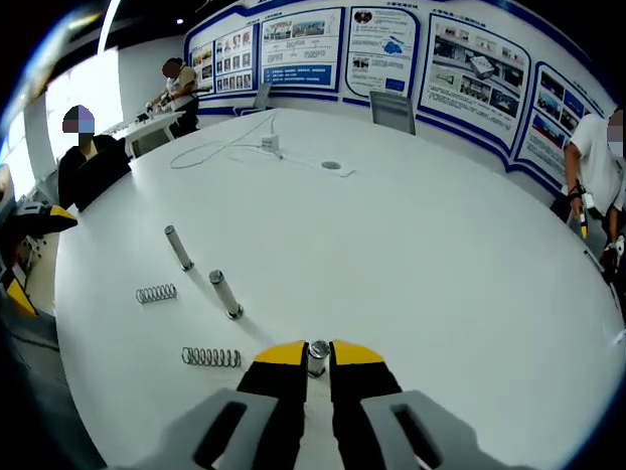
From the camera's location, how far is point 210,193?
1.111 ft

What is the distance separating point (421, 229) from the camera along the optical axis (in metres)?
0.29

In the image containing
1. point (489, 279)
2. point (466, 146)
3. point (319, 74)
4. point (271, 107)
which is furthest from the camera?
point (271, 107)

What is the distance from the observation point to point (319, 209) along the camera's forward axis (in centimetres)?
31.0

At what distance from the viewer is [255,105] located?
2304 mm

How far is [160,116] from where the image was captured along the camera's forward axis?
1.70m

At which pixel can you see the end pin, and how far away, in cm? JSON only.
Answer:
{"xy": [316, 353], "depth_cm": 10.6}

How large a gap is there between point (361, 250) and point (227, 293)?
0.531 ft

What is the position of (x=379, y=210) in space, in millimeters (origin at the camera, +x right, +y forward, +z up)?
(104, 317, 38)

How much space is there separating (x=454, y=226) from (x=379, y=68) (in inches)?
78.73

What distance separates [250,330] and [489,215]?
0.49 metres

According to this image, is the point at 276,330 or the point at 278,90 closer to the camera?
the point at 276,330

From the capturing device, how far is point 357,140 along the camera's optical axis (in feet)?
1.99

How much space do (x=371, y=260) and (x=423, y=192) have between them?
9.26 inches

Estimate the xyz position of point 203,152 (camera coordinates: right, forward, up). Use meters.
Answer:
(-0.309, 0.510, 0.235)

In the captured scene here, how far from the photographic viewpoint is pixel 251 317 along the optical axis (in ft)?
0.59

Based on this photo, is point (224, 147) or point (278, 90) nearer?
point (224, 147)

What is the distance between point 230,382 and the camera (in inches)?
5.16
